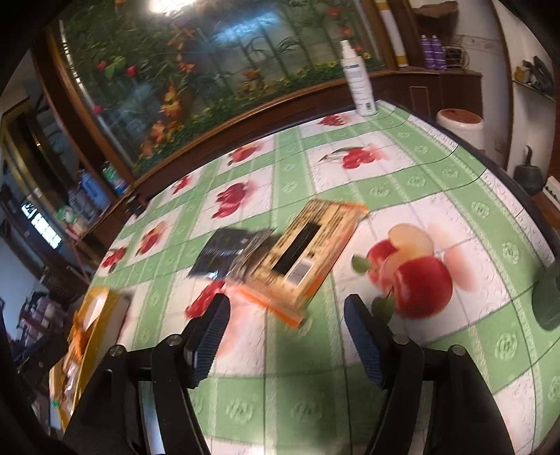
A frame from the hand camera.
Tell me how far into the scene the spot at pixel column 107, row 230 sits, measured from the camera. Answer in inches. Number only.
48.8
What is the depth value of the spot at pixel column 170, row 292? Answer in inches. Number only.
9.7
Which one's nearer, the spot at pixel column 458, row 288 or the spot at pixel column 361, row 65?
spot at pixel column 458, row 288
